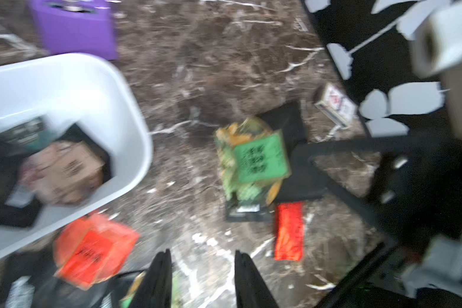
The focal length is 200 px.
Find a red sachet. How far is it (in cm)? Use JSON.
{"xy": [94, 253], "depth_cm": 23.7}
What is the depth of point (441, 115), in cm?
42.0
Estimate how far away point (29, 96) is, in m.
0.249
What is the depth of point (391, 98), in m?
0.483
